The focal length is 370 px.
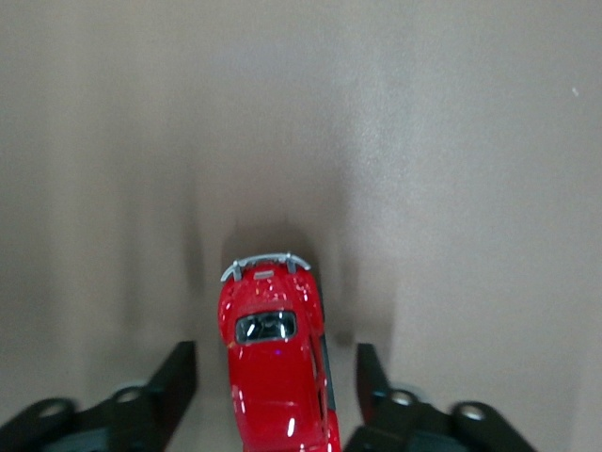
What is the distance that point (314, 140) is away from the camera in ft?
0.545

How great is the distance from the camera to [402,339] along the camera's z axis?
178 millimetres

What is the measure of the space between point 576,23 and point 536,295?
0.124 m

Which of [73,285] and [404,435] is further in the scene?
[73,285]

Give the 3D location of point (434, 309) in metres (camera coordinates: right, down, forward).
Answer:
(0.063, 0.040, 0.176)

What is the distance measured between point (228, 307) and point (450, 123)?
0.415 feet

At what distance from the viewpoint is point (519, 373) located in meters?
0.180

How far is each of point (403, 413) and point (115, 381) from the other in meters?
0.148

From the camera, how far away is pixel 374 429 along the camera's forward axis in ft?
0.303

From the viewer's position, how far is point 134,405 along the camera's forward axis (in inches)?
4.25

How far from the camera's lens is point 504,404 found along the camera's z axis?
0.182 m

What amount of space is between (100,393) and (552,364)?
0.746 feet

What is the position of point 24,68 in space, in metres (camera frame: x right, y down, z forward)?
(-0.125, -0.071, 0.162)

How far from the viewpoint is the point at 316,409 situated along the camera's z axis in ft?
0.460

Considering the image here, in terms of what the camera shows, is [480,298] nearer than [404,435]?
No

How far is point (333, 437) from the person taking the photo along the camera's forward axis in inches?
6.06

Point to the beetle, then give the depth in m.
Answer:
(277, 378), 0.137 m

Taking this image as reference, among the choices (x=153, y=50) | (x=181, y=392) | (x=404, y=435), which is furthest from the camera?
(x=153, y=50)
